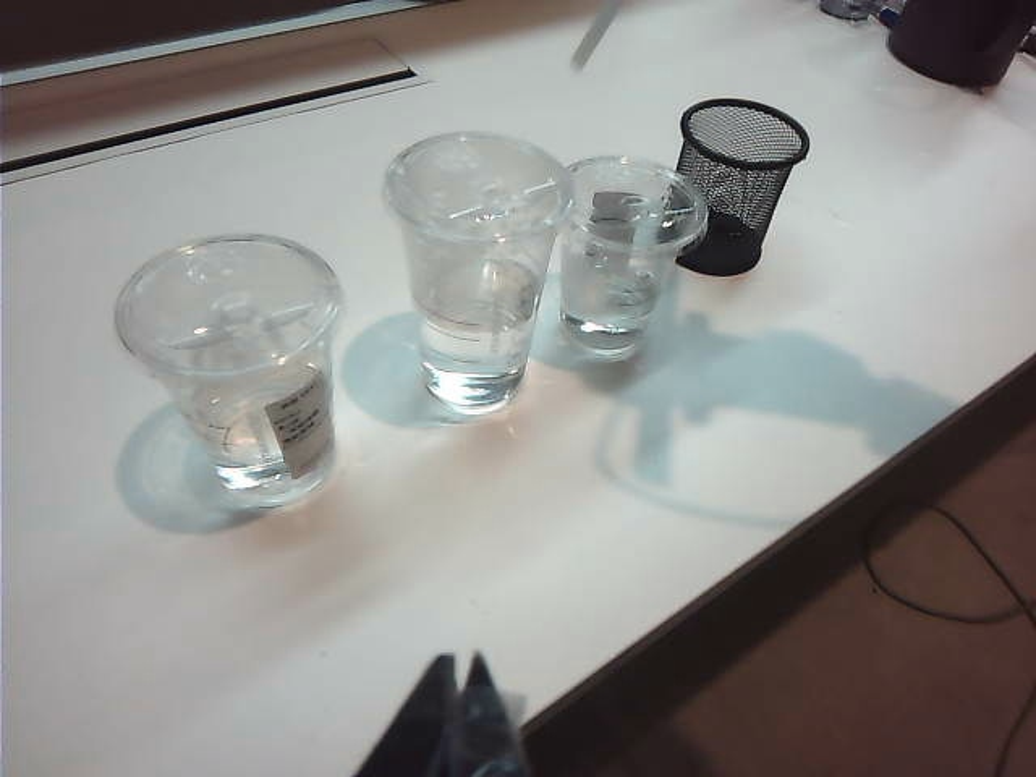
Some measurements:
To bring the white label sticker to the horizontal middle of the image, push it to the right.
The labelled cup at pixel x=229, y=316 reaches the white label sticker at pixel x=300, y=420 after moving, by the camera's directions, 2.1 cm right, 4.7 cm down and 3.2 cm forward.
